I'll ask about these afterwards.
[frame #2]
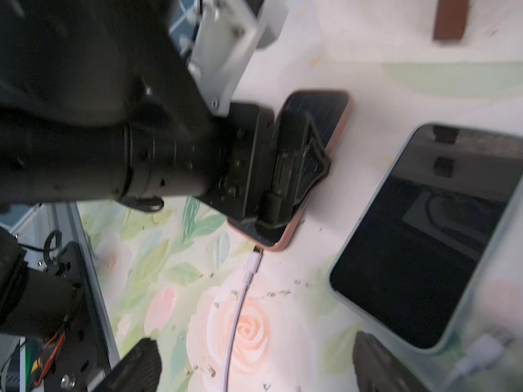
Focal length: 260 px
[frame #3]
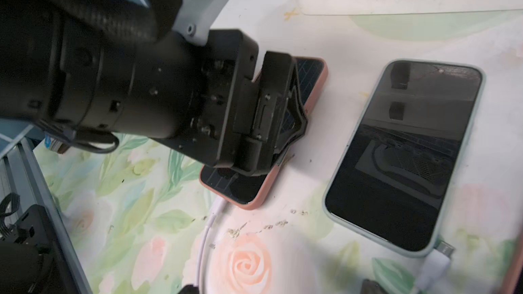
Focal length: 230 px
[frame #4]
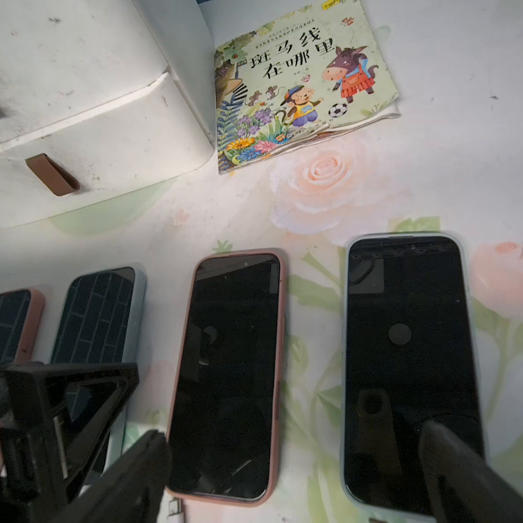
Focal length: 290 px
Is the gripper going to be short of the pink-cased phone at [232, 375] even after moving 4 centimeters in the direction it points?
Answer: yes
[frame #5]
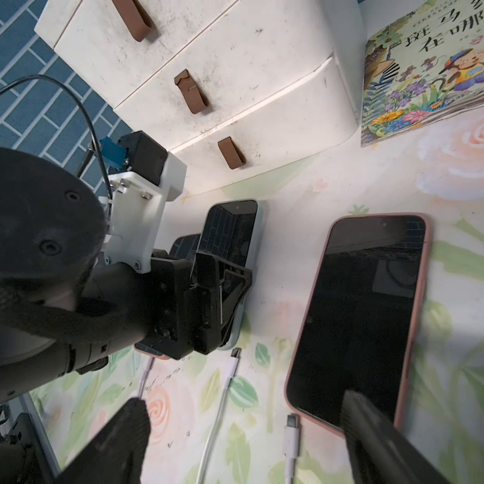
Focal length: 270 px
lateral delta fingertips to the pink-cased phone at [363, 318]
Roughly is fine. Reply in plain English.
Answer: The side offset from the fingertips to the pink-cased phone at [363, 318] works out to 9 centimeters to the right.
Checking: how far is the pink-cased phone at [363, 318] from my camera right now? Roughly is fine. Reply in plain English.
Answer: Relative to the camera, the pink-cased phone at [363, 318] sits at a depth of 19 centimeters.
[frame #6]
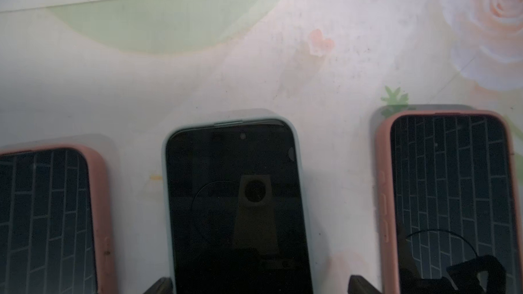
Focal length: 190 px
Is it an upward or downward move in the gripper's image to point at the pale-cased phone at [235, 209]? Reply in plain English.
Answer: As shown by the wrist cam, the gripper reaches the pale-cased phone at [235, 209] in aim by moving up.
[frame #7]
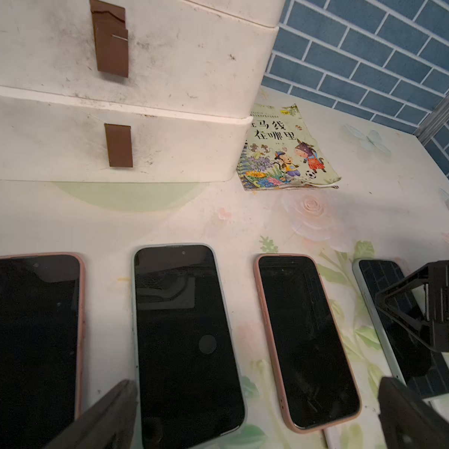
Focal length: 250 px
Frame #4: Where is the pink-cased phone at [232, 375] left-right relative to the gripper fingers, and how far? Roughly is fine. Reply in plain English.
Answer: The left/right displacement of the pink-cased phone at [232, 375] relative to the tool tip is 4 centimeters to the left.
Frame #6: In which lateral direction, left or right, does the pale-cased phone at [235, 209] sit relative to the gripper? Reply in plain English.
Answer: To bring the tool in line with the pale-cased phone at [235, 209], nudge it left.
